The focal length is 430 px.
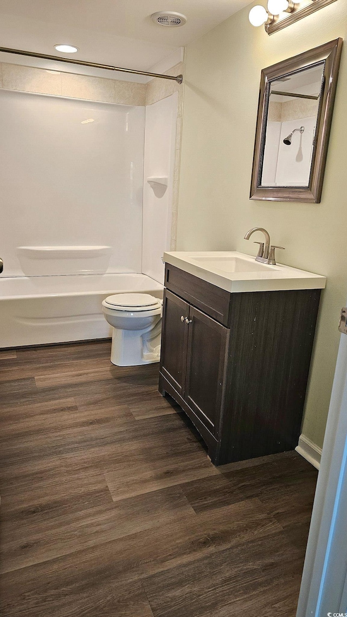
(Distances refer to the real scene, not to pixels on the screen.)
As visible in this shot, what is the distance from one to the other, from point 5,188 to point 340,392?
3659mm

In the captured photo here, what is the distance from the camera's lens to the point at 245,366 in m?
1.93

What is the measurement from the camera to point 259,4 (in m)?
2.31

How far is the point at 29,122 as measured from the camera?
149 inches

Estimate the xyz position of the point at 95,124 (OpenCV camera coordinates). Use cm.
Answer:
(-73, -173, 402)

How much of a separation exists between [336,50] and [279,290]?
103 centimetres

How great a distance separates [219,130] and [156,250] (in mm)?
1495

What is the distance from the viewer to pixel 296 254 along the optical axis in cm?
214

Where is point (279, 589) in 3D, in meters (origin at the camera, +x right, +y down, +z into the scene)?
(0.35, 0.93, 1.42)

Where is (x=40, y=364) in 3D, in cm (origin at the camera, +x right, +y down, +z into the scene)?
(-96, 41, 312)

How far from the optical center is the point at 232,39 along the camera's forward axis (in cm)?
258

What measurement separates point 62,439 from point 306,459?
4.04 feet

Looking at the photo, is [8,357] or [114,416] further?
[8,357]

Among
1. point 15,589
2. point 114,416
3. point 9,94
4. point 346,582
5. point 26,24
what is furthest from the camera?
point 9,94

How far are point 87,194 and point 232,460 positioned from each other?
9.81ft

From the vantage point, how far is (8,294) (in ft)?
12.8

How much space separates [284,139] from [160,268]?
6.78 feet

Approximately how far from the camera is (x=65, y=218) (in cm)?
411

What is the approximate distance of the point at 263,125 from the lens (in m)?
2.32

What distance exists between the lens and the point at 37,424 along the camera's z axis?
2320mm

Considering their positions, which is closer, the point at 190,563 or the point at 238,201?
the point at 190,563

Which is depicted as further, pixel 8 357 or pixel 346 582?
pixel 8 357

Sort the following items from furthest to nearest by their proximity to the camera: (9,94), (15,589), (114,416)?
(9,94) → (114,416) → (15,589)
